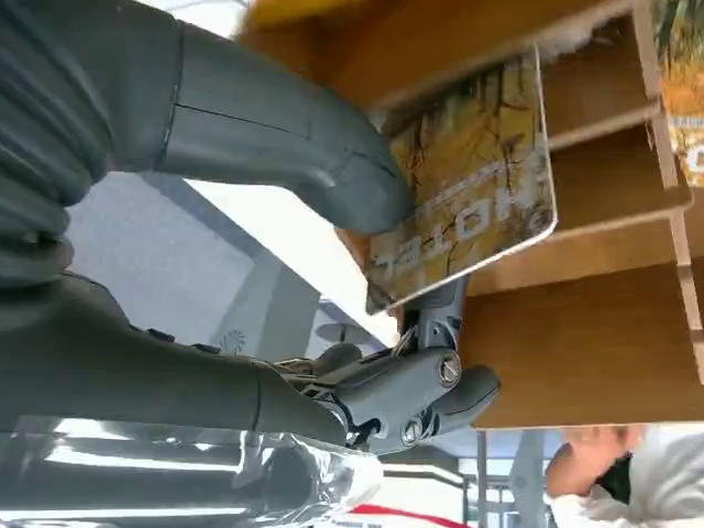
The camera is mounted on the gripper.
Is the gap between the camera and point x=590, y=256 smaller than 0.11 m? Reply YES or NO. NO
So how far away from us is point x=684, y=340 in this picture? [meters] 0.180 m
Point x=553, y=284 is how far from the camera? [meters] 0.235 m
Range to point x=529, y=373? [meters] 0.215 m
